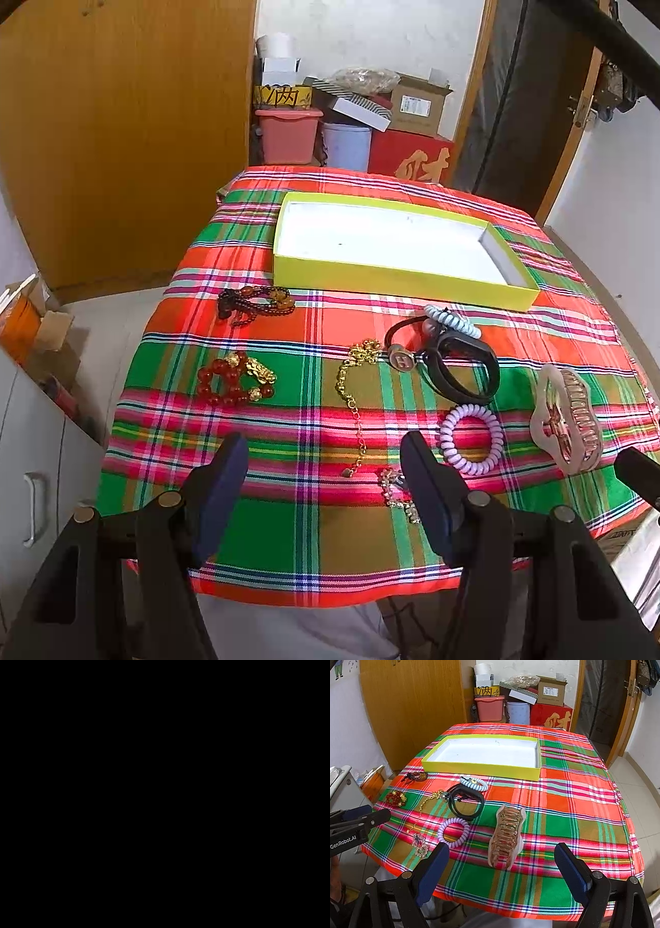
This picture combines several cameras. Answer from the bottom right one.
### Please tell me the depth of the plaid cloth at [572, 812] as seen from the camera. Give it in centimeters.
23.5 cm

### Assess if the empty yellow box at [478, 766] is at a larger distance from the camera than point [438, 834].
yes

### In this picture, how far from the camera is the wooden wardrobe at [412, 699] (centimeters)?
68.1 cm

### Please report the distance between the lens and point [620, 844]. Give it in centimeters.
17.6 cm

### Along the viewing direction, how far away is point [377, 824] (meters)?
0.139 m

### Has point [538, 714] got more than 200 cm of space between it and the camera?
no

